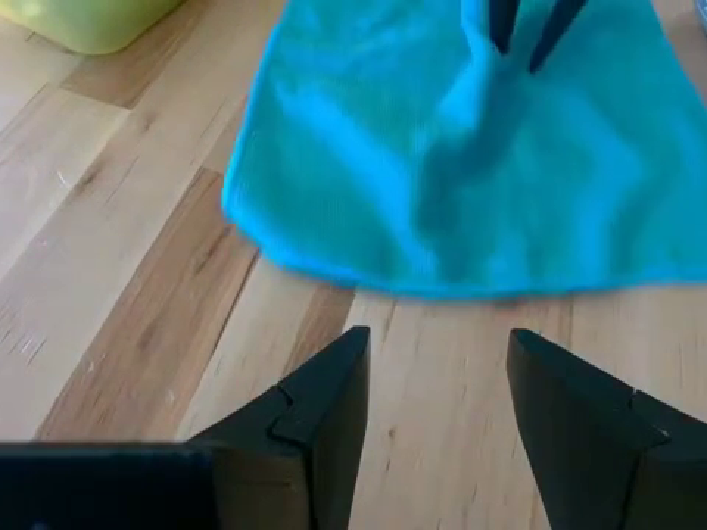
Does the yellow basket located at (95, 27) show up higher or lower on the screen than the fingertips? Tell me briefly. In the picture, the yellow basket located at (95, 27) appears higher than the fingertips.
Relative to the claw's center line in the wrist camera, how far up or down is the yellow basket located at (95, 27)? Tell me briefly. It's 88mm up.
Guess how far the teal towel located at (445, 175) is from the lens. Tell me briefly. Maybe 230mm.
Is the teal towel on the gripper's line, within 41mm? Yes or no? Yes
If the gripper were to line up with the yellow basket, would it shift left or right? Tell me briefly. Left, judging by the image.
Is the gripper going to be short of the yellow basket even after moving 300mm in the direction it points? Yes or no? No
